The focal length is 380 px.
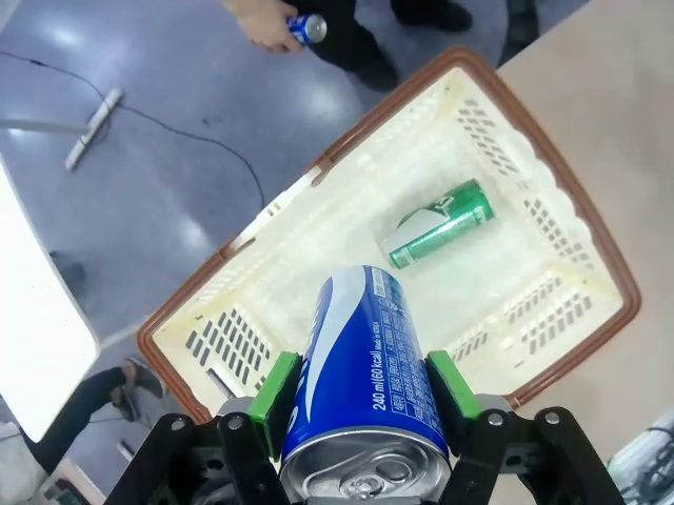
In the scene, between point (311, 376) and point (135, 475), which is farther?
point (311, 376)

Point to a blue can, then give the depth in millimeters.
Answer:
(363,395), 101 millimeters

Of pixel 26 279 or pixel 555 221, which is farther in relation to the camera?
pixel 26 279

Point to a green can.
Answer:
[441,223]

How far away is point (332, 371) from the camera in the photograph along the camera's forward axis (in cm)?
11.4

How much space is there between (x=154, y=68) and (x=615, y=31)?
5.438ft

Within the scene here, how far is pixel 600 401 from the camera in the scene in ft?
1.46

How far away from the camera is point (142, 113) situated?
144.2 centimetres

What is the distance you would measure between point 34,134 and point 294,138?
5.272 ft

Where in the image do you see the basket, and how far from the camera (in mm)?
(569,205), 244 mm

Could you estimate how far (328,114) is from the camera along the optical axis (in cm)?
130.0

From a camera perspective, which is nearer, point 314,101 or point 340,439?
point 340,439

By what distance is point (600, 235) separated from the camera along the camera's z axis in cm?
23.6

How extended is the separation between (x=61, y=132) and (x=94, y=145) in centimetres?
21.6

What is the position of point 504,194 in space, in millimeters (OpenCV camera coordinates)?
(201, -78, 420)

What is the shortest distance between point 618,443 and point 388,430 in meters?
0.63

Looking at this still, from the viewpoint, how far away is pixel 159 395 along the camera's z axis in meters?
1.62

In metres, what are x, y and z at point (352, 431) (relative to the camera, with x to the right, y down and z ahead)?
(0.004, 0.043, 0.089)

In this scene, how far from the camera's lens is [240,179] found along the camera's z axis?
140.9 cm

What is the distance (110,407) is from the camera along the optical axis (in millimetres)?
1763
